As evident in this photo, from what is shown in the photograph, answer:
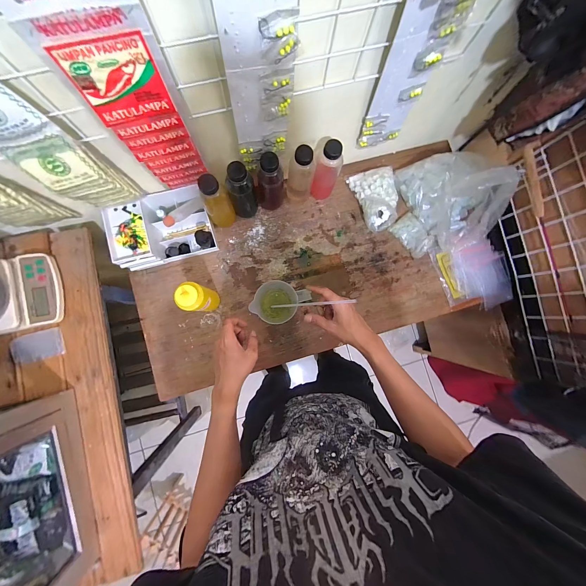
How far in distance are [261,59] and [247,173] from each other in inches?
8.69

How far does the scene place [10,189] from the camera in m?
0.450

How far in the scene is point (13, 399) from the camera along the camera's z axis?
0.570 m

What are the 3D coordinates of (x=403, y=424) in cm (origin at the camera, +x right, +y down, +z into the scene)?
(19.2, 22.9, 44.8)

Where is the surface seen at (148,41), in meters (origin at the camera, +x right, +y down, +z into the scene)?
(-0.161, -0.282, 0.288)

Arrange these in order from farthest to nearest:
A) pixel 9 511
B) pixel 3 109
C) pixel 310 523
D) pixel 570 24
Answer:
pixel 9 511
pixel 570 24
pixel 3 109
pixel 310 523

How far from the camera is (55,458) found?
1.631 feet

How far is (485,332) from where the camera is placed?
88.9 cm

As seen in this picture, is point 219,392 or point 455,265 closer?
point 219,392

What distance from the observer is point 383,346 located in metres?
0.485

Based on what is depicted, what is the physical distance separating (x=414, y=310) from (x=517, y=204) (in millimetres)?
396

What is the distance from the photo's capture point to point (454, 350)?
1.083 metres

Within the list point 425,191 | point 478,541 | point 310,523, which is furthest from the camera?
point 425,191

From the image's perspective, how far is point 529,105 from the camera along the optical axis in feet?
1.564

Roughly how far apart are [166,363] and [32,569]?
15.85 inches

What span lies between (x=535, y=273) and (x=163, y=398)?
1038mm

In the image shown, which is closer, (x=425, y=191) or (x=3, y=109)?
(x=3, y=109)

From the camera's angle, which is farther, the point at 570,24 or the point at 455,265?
the point at 455,265

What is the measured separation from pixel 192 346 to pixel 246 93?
22.18 inches

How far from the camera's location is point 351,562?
21.2 centimetres

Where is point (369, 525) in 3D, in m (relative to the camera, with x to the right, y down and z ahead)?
(0.070, 0.214, 0.237)

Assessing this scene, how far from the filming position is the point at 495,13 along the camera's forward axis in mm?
412

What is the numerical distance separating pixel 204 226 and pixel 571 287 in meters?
0.925
